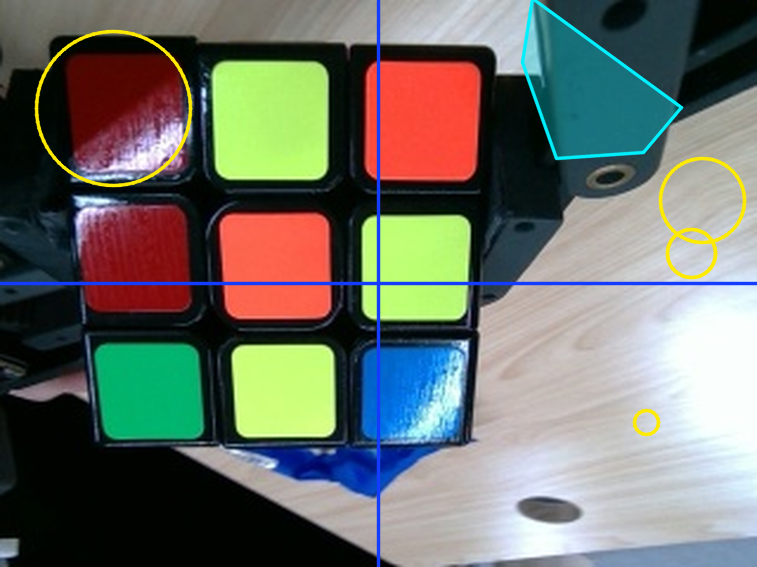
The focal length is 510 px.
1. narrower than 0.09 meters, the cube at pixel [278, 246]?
Yes
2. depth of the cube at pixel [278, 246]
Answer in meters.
0.075 meters
